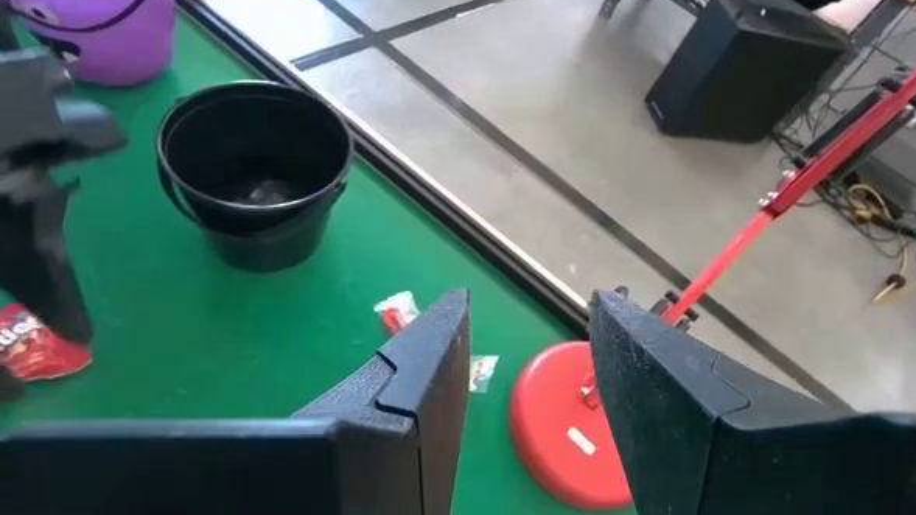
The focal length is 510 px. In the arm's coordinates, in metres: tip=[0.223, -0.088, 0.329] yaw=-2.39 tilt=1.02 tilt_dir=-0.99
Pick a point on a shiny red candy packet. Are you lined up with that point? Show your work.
Shiny red candy packet: at (39, 357)
Going straight down, the gripper lands: below the picture
Gap right in the picture ≈ -0.265 m
Gap up in the picture ≈ 0.093 m
Picture right, in the arm's axes = (cos(yaw), sin(yaw)) = (cos(-2.39), sin(-2.39)) = (-0.731, -0.683)
Picture up, in the arm's axes = (-sin(yaw), cos(yaw)) = (0.683, -0.731)
Move = gap right × picture right + gap up × picture up = -0.265 × (-0.731, -0.683) + 0.093 × (0.683, -0.731) = (0.257, 0.113) m
Goal = tip + move = (0.223, -0.088) + (0.257, 0.113) = (0.480, 0.025) m
Length of the move = √(0.257² + 0.113²) = 0.281 m
Lined up (within 0.02 m)? 0.281 ≥ 0.02, so no
